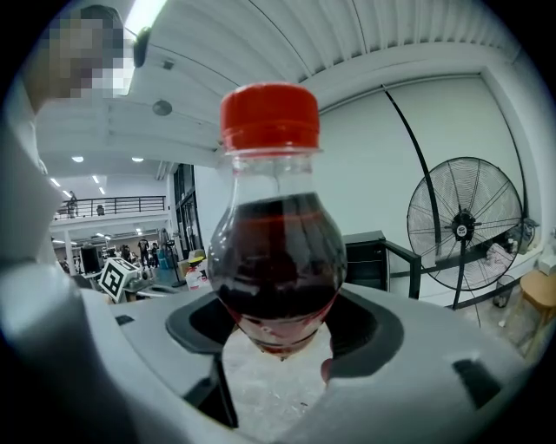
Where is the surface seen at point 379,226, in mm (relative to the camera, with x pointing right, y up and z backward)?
(1083, -81, -1210)

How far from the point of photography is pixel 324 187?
1.534 m

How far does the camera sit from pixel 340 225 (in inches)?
57.55

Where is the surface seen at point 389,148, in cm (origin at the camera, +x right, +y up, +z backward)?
(119.0, 75.9, -105.3)

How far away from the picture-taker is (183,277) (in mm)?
2957

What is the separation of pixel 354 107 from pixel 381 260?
5.646 ft

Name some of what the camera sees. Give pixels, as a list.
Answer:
- cola bottle [274,252]

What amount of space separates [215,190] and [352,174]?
2.454m

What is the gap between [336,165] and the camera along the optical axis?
4.657 ft

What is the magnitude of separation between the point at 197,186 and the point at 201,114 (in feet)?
6.834

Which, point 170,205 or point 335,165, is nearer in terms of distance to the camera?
point 335,165

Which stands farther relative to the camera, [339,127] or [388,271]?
[339,127]

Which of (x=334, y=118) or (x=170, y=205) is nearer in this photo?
(x=334, y=118)

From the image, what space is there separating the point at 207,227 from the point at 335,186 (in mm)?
2822

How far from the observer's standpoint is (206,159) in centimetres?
226.5

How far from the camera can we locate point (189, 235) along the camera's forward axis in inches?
174.76

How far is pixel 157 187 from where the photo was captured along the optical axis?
542.3 centimetres

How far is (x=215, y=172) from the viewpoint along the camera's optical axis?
99.58 inches
